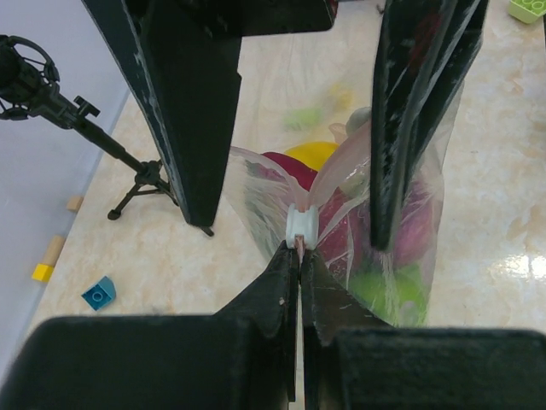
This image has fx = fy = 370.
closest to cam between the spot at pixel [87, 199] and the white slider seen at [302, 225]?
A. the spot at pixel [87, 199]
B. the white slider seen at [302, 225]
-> B. the white slider seen at [302, 225]
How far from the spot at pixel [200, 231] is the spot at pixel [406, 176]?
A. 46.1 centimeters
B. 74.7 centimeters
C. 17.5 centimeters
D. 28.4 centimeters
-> A. 46.1 centimeters
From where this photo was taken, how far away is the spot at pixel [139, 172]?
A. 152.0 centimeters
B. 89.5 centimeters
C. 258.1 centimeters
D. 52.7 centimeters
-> D. 52.7 centimeters
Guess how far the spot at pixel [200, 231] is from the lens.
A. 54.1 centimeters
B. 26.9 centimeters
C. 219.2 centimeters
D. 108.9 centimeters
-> A. 54.1 centimeters
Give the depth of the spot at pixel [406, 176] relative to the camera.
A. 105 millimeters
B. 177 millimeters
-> A. 105 millimeters
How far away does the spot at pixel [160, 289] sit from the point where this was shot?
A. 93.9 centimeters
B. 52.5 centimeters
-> B. 52.5 centimeters
